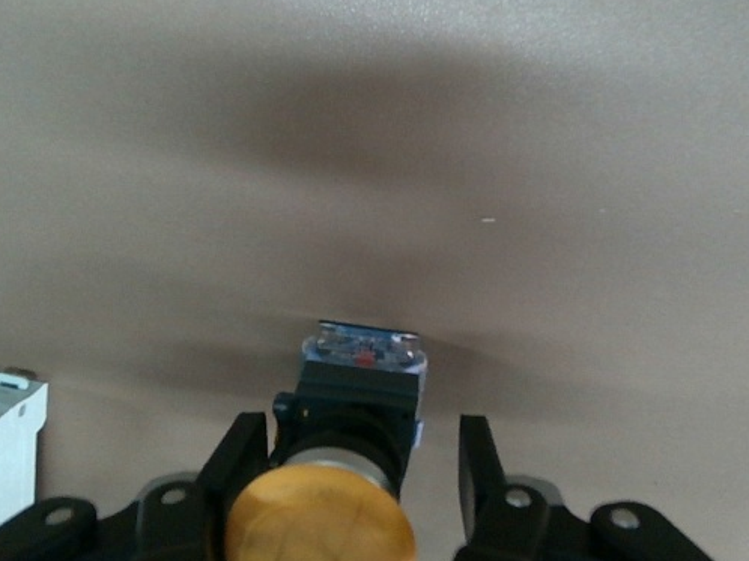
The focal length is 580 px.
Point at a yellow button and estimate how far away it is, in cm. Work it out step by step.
Pixel: (321, 536)
Edge pixels: (226, 528), (411, 528)
Span in the image = 411 - 226 = 185 px
True span ≈ 3.6 cm
Distance = focal length × true span / span in the image = 580 × 3.6 / 185 = 11.3 cm
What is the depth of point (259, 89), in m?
0.164
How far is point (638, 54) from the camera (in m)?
0.159
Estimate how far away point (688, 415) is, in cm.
19.3
